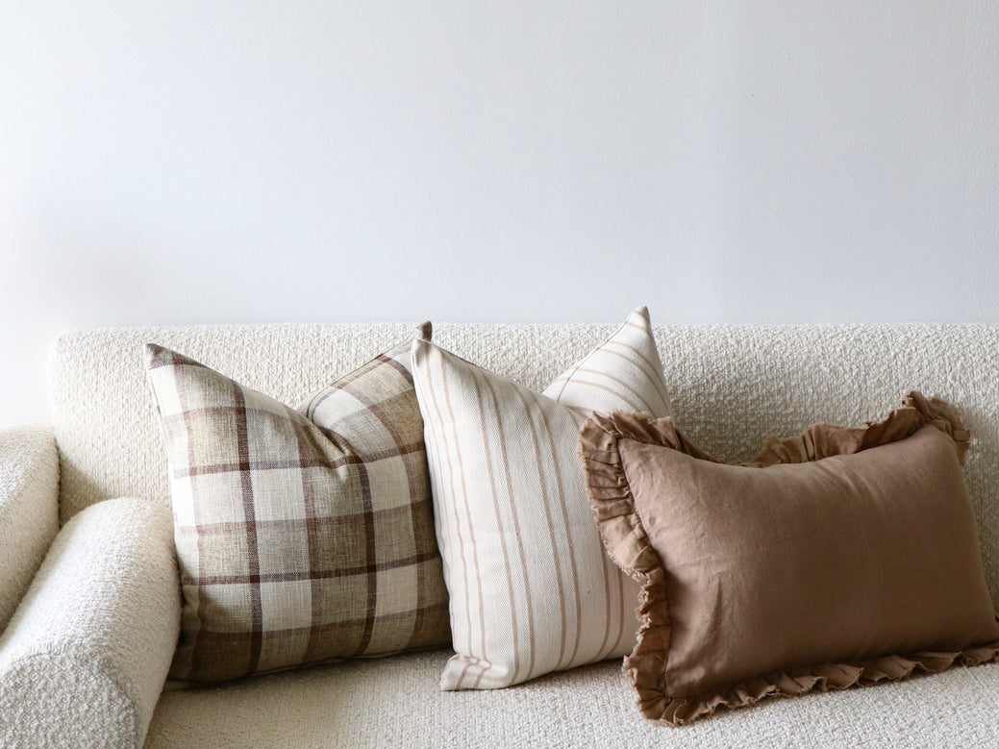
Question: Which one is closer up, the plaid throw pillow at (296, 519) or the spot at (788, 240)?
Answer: The plaid throw pillow at (296, 519)

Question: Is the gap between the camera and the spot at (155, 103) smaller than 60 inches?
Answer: No

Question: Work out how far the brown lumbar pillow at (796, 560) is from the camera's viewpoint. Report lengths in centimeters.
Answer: 230.3 centimeters

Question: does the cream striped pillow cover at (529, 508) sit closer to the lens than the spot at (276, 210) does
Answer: Yes

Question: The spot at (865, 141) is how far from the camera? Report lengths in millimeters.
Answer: 2865 millimeters

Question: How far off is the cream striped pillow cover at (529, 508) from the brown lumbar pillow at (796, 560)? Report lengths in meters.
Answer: 0.367 meters

